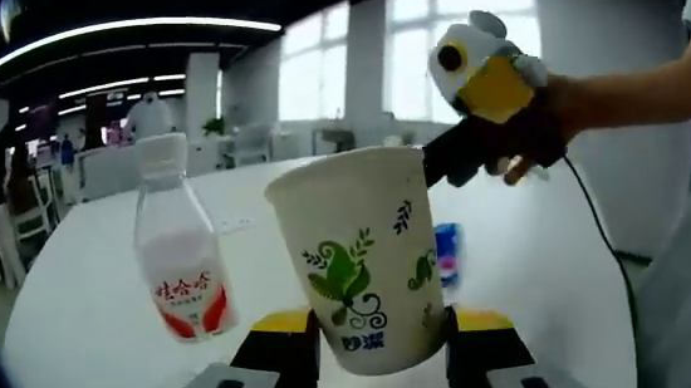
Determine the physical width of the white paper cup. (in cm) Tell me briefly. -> Roughly 5.2 centimetres.
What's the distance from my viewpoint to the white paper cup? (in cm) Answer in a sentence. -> I'd say 8.2 centimetres.
